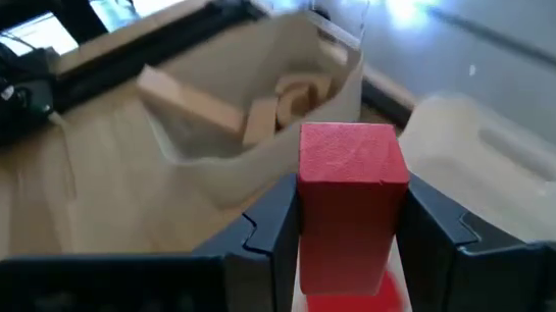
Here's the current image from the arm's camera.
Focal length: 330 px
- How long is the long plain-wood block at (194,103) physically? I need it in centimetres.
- 11.2 centimetres
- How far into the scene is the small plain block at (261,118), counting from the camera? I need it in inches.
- 13.7 inches
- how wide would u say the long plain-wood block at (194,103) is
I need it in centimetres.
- 3.1 centimetres
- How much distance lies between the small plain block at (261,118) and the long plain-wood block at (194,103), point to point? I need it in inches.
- 2.7 inches
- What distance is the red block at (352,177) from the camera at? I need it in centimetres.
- 8.5 centimetres
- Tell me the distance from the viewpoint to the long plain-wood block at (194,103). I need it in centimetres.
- 33.7 centimetres
